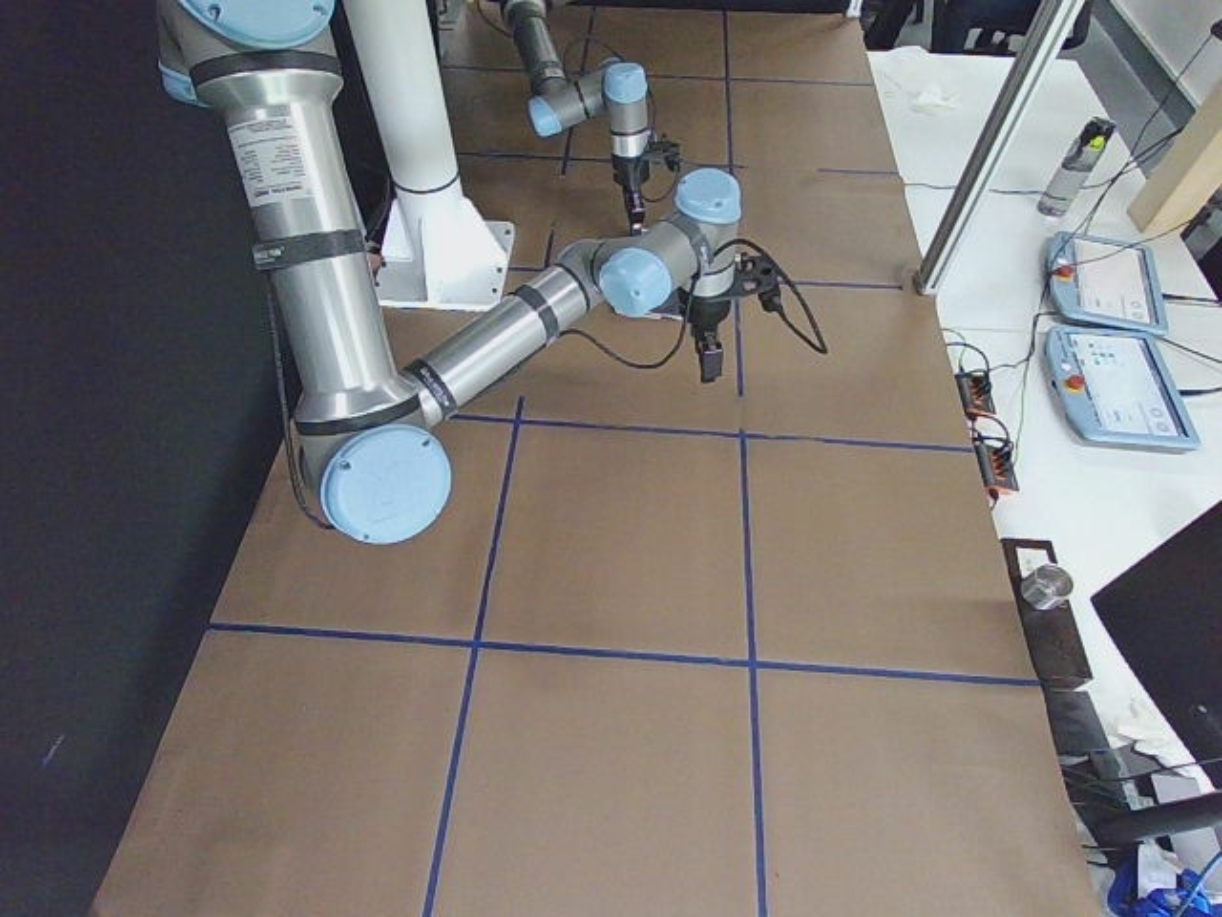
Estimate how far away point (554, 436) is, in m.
1.237
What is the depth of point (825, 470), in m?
1.197
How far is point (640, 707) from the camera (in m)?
0.973
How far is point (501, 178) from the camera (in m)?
1.665
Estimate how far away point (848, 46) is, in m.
2.054
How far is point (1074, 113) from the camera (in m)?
2.046
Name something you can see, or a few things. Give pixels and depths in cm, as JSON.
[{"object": "orange black connector strip", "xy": [995, 463], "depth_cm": 128.4}, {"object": "aluminium frame post", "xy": [1051, 37], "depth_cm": 102.0}, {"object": "clear water bottle", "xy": [1075, 165], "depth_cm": 168.0}, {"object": "crumpled white tissue", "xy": [932, 100], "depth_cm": 203.6}, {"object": "small metal cup", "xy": [1043, 587], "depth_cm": 108.6}, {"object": "black monitor", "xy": [1163, 610], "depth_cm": 88.6}]
